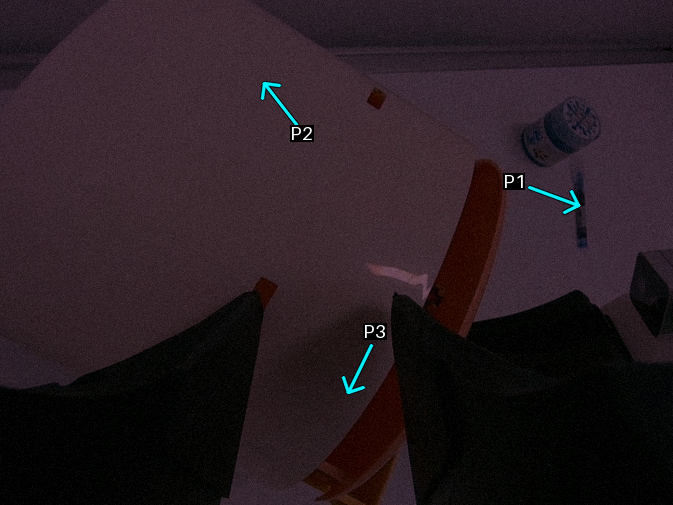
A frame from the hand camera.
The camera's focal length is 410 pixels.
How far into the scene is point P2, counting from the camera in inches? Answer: It's 6.6 inches away.
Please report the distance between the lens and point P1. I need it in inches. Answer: 22.3 inches or so.
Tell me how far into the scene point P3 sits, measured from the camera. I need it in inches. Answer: Depth: 6.5 inches.
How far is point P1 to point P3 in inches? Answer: Roughly 20.9 inches in a straight line.
